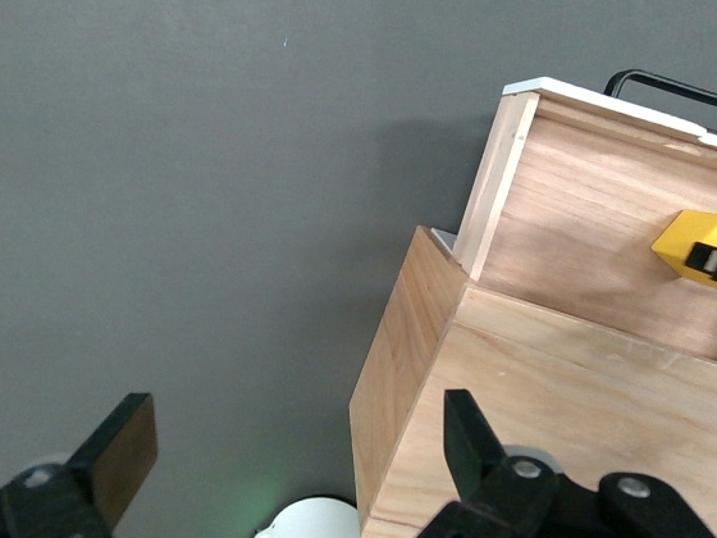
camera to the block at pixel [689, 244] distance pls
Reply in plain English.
About 16.9in from the camera.

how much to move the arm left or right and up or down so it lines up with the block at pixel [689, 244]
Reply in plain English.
Move 12.7in right and 1.2in up.

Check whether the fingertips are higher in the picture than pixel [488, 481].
Yes.

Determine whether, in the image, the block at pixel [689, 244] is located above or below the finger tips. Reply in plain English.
The block at pixel [689, 244] appears above the finger tips in the image.

